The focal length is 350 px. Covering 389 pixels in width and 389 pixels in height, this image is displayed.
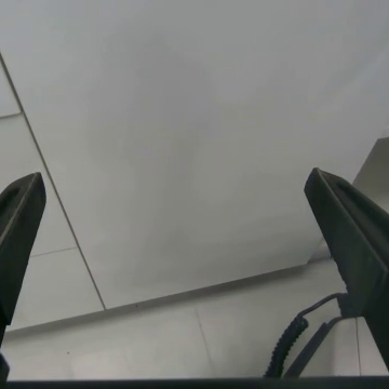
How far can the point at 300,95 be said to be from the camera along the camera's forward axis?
0.350 metres

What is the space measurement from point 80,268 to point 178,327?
1.017 feet

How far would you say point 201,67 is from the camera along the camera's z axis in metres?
0.288

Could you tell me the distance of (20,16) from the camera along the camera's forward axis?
0.696 ft

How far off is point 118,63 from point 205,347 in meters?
0.593

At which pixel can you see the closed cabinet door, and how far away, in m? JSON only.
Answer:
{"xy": [217, 140], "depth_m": 0.361}

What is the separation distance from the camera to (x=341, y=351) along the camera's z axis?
2.315 ft

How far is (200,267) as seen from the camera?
1.951 ft

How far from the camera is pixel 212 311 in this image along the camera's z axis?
0.734m

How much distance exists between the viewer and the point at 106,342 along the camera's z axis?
677 millimetres

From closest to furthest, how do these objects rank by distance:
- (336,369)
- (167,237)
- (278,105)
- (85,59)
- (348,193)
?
(348,193), (85,59), (278,105), (167,237), (336,369)

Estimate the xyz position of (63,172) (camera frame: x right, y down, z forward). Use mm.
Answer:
(-128, -22, 326)

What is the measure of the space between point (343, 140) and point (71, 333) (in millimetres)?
599

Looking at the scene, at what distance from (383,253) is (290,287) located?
733 millimetres

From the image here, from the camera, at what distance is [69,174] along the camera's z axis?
1.083ft

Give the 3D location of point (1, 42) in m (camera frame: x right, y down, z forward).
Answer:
(-0.130, -0.103, 0.220)

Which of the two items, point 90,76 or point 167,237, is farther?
point 167,237

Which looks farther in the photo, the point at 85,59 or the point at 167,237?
the point at 167,237
